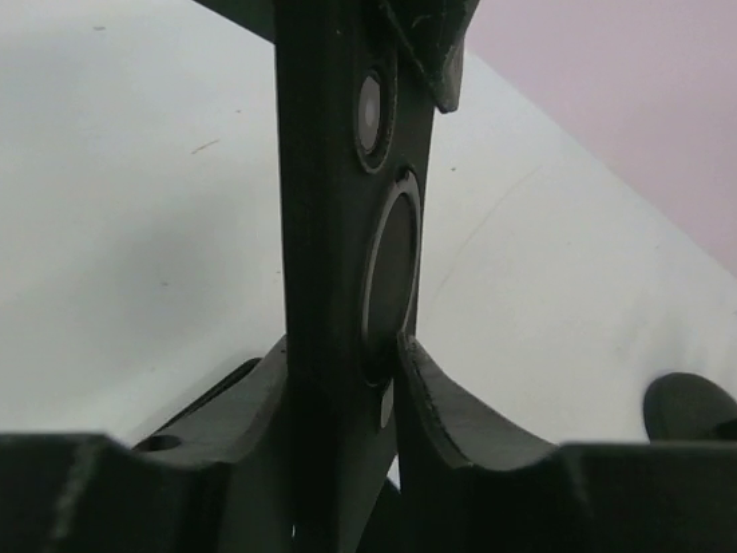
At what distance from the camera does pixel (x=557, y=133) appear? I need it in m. 0.607 metres.
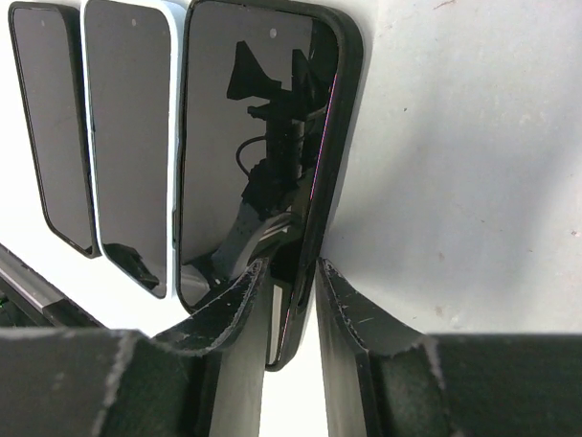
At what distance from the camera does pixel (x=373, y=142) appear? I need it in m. 0.127 metres.
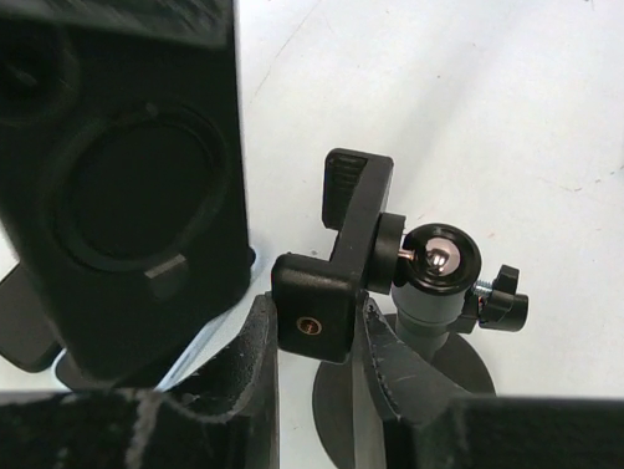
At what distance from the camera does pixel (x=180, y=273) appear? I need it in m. 0.177 metres.
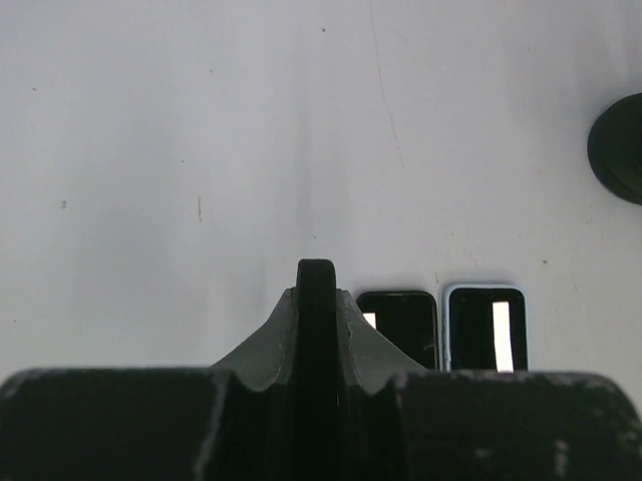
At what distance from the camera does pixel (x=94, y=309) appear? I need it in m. 0.379 metres.
